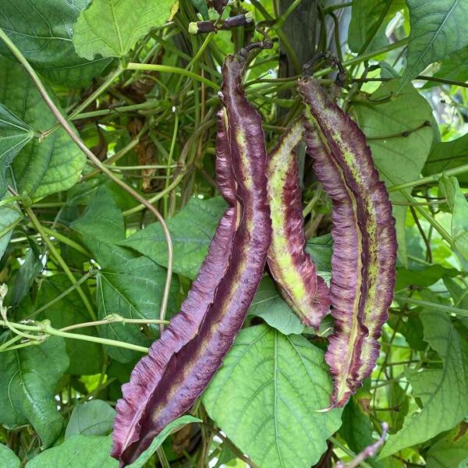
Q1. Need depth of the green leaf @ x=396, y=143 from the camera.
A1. 43.5 cm

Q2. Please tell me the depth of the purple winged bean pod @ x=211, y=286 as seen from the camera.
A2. 38.1 cm

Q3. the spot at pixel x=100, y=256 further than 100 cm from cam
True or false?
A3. False

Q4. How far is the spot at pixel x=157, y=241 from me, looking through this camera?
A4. 42.3 cm

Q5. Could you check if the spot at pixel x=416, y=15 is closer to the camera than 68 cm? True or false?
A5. True

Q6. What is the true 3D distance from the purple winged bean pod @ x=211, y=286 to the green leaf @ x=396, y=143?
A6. 12.2 cm

